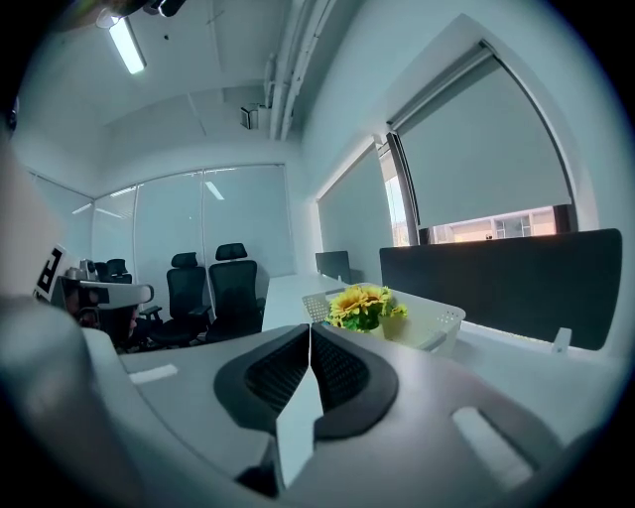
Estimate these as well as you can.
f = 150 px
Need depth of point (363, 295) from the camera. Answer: 0.33 m
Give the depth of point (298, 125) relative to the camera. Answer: 2.01 m
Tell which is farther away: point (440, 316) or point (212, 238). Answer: point (212, 238)
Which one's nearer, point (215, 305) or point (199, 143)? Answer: point (215, 305)
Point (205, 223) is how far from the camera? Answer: 1.63 m
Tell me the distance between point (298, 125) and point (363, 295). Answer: 2.74 m
